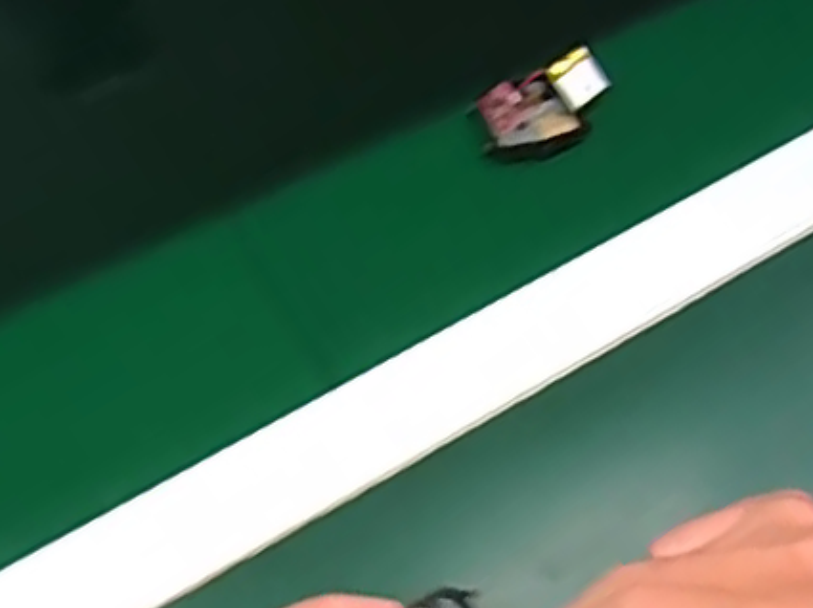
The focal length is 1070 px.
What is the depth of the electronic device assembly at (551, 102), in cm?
46.5
